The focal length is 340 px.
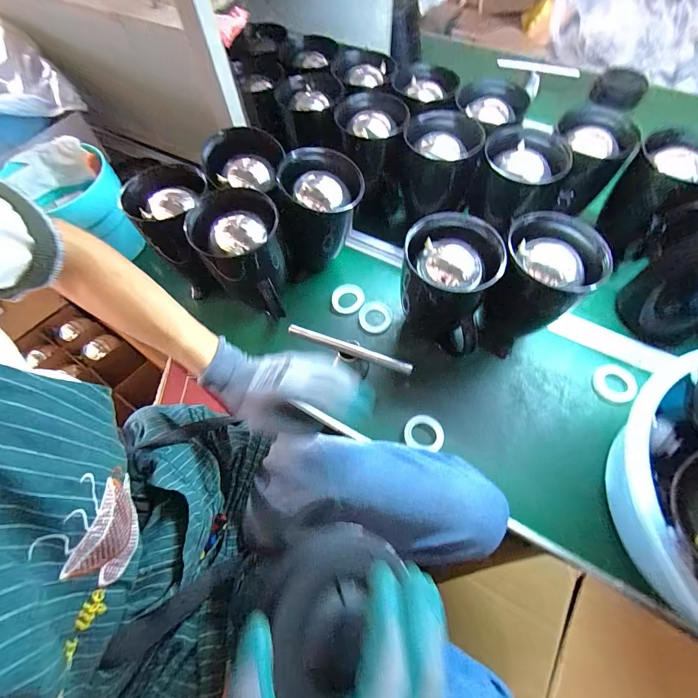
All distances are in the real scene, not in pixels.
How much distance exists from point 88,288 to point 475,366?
0.53 meters

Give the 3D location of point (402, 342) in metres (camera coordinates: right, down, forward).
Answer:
(0.094, -0.011, 0.601)

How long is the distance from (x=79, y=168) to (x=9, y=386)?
0.66 meters

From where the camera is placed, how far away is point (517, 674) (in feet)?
1.28

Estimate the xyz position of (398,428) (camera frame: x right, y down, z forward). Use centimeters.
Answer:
(7.8, 12.4, 52.9)

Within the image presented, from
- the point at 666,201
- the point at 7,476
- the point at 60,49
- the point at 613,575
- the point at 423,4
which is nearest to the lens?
the point at 7,476

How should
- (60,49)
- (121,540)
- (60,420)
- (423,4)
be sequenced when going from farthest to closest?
(423,4)
(60,49)
(121,540)
(60,420)

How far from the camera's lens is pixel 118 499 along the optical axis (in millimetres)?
262

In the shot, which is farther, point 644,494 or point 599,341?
point 599,341

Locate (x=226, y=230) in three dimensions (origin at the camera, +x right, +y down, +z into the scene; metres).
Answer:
(-0.185, -0.178, 0.511)

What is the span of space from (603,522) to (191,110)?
0.98 meters

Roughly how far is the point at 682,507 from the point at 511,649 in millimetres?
257

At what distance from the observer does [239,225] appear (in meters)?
0.51

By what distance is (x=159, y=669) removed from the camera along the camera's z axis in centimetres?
33.7

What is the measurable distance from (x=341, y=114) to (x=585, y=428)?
27.25 inches

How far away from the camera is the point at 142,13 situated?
0.56m

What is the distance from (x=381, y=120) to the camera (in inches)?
24.16

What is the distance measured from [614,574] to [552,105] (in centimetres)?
113.2

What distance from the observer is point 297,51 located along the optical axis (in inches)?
28.90

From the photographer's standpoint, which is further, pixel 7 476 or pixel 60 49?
pixel 60 49

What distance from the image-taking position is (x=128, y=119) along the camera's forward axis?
81.0cm

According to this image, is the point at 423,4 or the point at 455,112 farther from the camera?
the point at 423,4

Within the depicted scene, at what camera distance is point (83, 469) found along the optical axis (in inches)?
9.09
